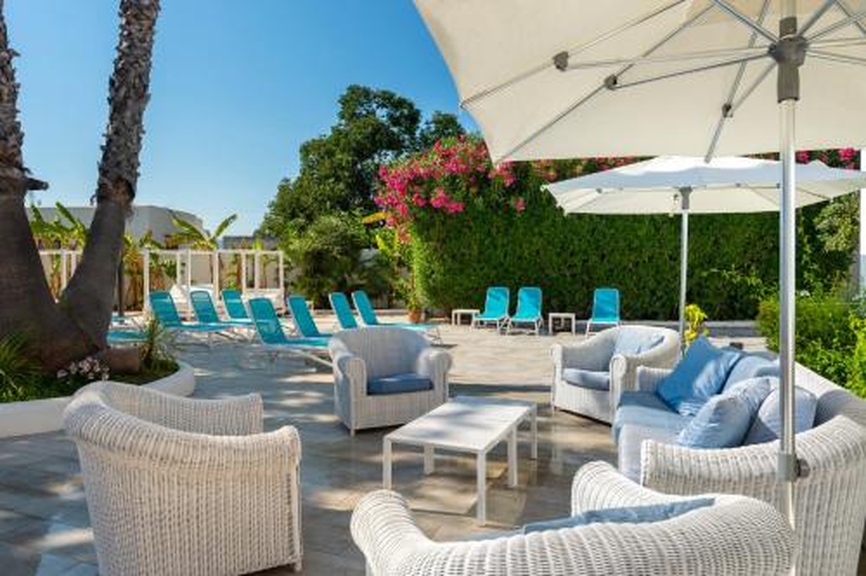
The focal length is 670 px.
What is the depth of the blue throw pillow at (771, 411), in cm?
321.7
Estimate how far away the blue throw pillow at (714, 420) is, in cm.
318.8
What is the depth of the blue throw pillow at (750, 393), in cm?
348.0
